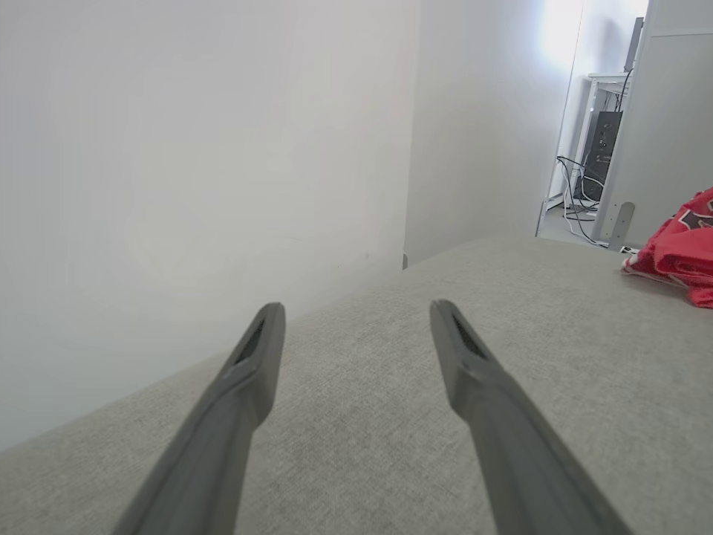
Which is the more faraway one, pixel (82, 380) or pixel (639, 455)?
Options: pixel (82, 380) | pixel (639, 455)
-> pixel (82, 380)
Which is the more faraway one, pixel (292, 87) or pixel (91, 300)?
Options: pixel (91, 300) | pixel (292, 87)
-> pixel (292, 87)
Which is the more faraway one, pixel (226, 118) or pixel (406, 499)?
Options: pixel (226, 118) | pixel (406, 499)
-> pixel (226, 118)
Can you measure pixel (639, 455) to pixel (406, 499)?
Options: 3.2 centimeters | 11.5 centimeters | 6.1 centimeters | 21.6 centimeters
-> 11.5 centimeters
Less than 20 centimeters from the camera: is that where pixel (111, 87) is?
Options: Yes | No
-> No
